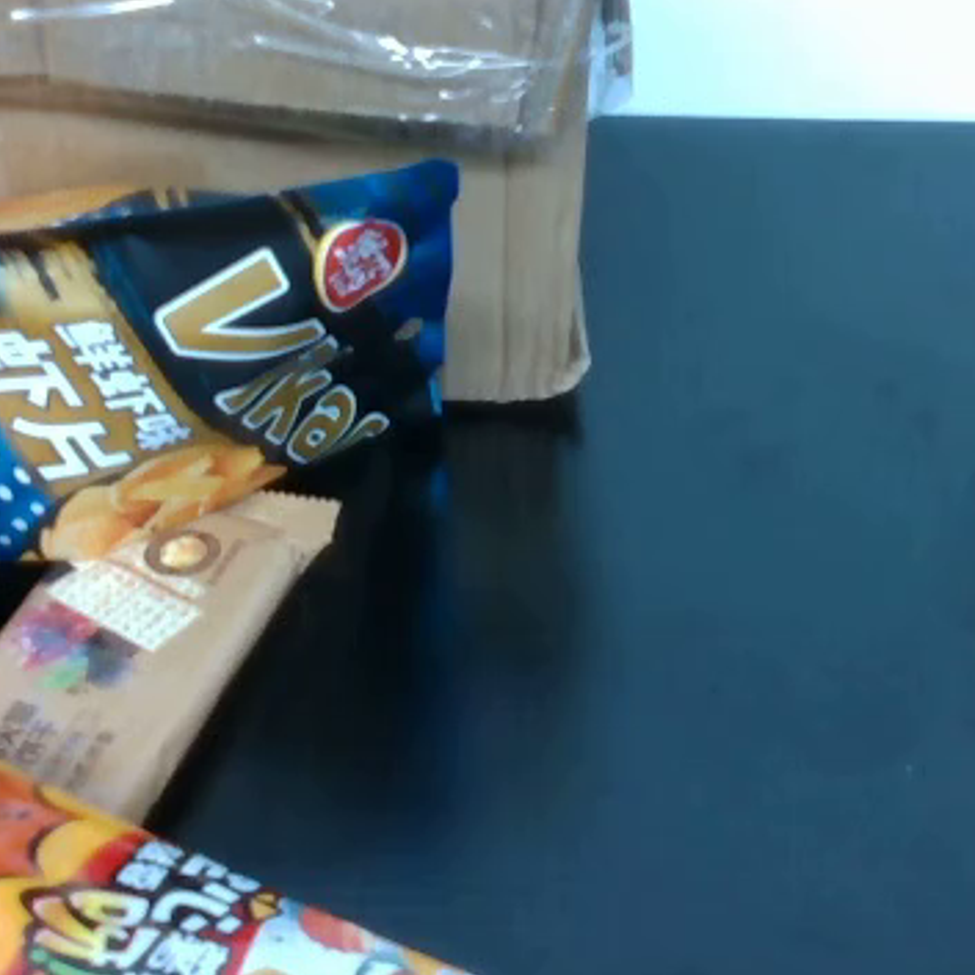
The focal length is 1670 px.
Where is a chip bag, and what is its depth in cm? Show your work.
Location: (62, 377)
Endpoints: (94, 192), (122, 542)
Apparent size = sqrt((122 - 94)^2 + (542 - 192)^2) = 351 px
Physical size ≈ 9.1 cm
Depth = focal length * physical size / apparent size = 1670 * 9.1 / 351 = 43.3 cm
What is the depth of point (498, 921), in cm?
37.5
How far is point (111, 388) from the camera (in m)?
0.408
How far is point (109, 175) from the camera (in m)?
0.445
